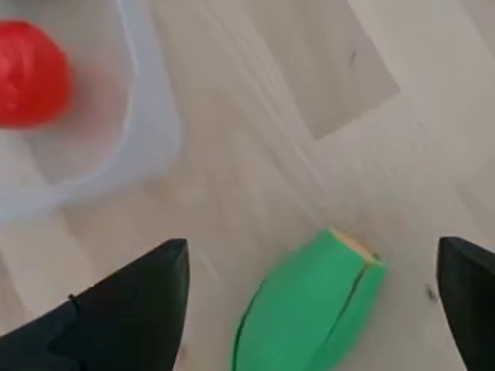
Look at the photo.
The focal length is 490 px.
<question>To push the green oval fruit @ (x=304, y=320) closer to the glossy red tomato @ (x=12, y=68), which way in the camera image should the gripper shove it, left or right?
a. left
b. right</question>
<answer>a.</answer>
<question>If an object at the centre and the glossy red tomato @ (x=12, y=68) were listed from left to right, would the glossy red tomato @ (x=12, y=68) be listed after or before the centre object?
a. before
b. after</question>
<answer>a.</answer>
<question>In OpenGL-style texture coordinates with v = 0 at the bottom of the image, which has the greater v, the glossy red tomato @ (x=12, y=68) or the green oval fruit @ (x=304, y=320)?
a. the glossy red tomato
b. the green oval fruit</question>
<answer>a.</answer>
